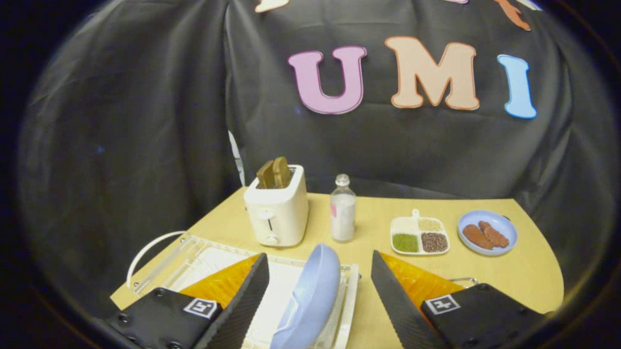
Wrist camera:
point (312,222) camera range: 62.2 centimetres
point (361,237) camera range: 53.1 centimetres
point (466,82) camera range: 53.2 centimetres
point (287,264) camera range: 44.6 centimetres
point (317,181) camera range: 98.1 centimetres
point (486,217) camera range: 44.8 centimetres
